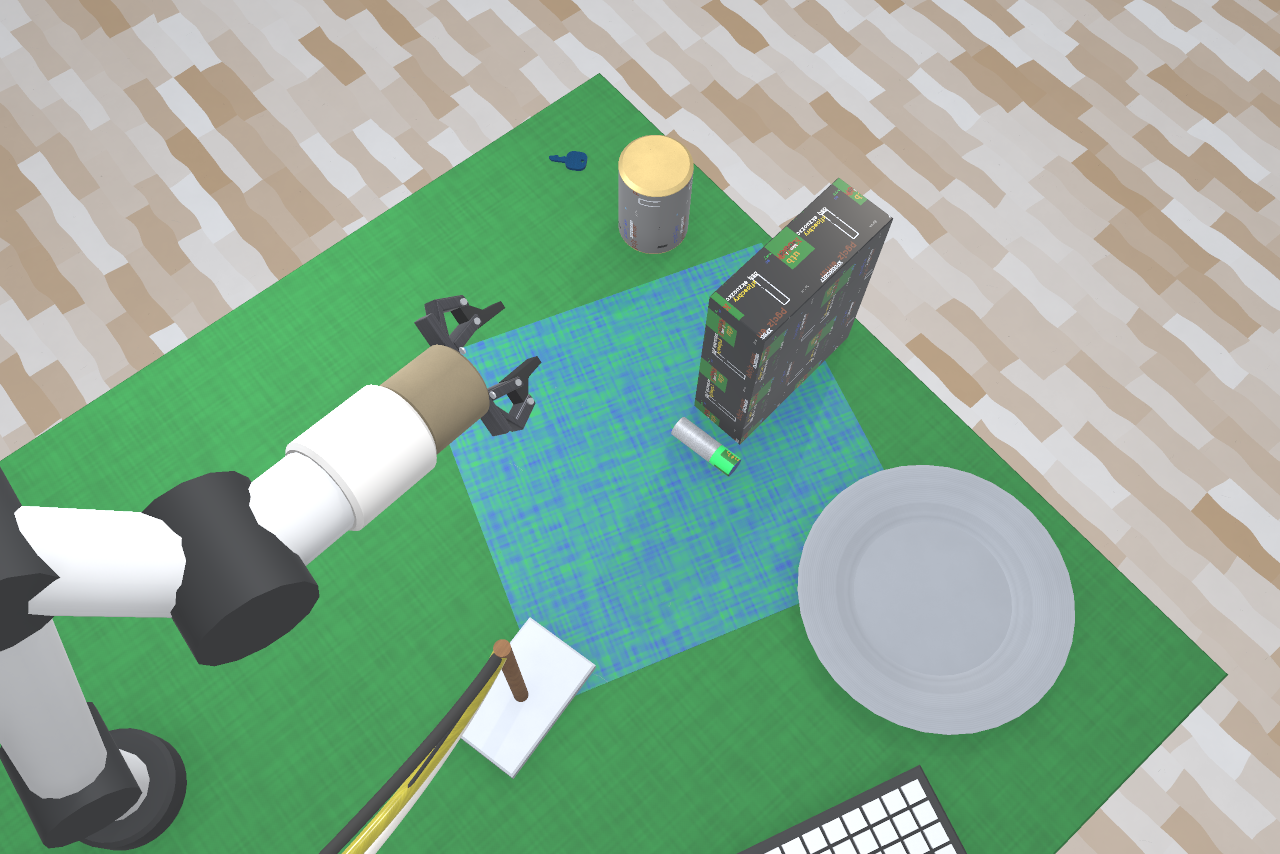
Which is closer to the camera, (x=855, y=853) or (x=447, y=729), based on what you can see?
(x=447, y=729)

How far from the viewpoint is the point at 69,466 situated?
1094 millimetres

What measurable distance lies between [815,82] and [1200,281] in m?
0.850

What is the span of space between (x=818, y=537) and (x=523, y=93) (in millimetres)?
1553

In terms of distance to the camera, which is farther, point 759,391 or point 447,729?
point 759,391

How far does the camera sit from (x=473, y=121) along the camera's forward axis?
7.571ft

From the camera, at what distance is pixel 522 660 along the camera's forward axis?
1.010 m

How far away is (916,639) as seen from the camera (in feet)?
3.395

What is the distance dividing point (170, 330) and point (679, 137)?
1.046 meters

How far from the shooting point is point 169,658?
1021 mm

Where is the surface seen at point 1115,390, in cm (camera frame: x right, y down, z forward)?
(86.8, -6.7, 208.5)

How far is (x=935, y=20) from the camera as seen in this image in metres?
2.436

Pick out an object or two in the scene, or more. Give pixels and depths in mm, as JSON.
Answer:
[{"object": "key", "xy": [572, 160], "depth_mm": 1245}, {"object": "battery", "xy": [706, 446], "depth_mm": 1091}]

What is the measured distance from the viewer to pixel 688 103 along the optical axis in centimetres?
233.5

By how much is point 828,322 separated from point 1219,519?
128.1 cm

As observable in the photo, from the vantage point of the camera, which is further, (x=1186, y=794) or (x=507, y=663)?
(x=1186, y=794)

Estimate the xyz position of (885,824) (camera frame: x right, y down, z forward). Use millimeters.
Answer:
(206, 333, 958)

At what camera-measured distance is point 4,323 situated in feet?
6.898
